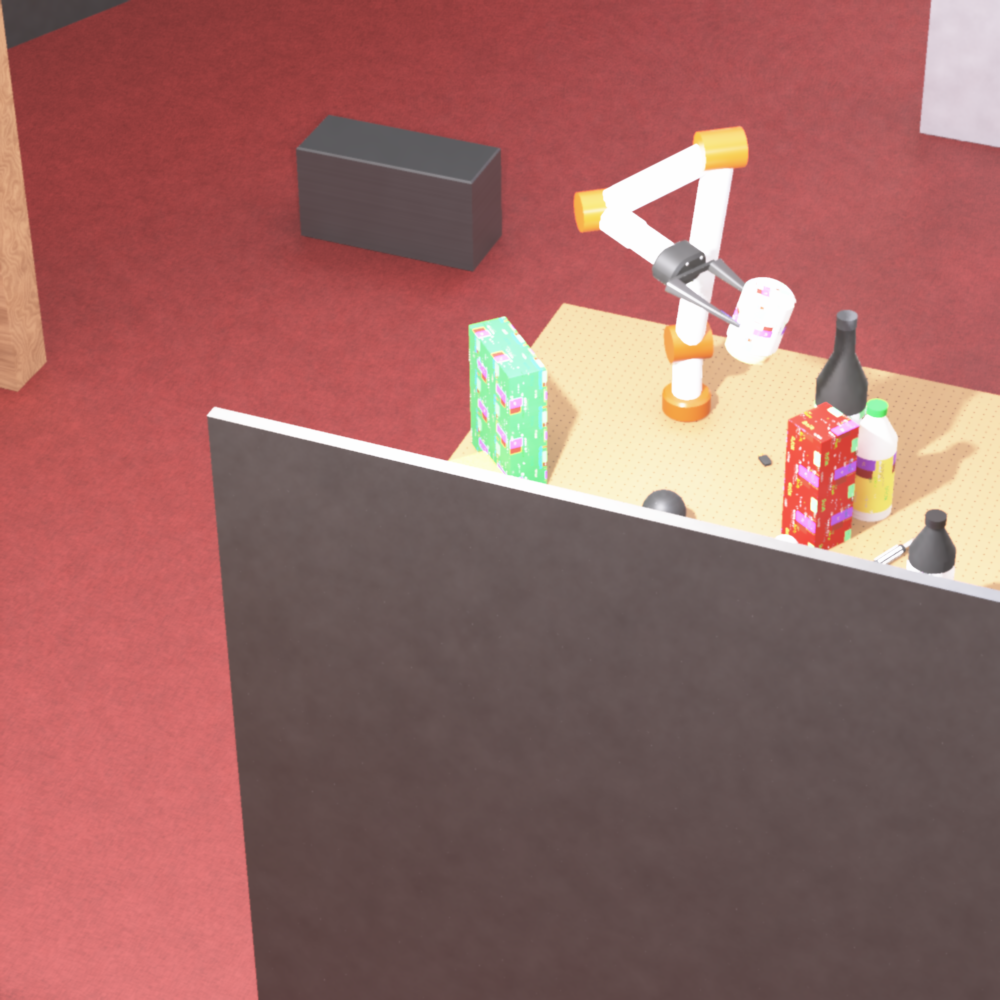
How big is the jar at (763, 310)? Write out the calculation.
Physical size ≈ 11.9 cm
Endpoints: (744, 361), (775, 280)
Size in pixels = √((775 - 744)² + (361 - 280)²) = 87 px
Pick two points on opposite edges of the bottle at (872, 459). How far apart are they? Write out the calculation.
Physical size ≈ 5.6 cm
Endpoints: (857, 458), (895, 461)
Size in pixels = √((895 - 857)² + (461 - 458)²) = 38 px
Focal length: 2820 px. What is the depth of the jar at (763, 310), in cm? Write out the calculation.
Depth = focal length · physical size / size in pixels = 2820 · 11.9 / 87 = 385.7 cm
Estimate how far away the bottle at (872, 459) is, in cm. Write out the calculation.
Depth = focal length · physical size / size in pixels = 2820 · 5.6 / 38 = 415.6 cm
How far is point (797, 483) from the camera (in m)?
4.053
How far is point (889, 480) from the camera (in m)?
4.125
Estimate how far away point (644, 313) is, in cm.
610.5
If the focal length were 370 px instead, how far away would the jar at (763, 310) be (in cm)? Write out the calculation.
Depth = focal length · physical size / size in pixels = 370 · 11.9 / 87 = 50.6 cm
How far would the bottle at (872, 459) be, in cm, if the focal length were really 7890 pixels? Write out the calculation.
Depth = focal length · physical size / size in pixels = 7890 · 5.6 / 38 = 1162.7 cm
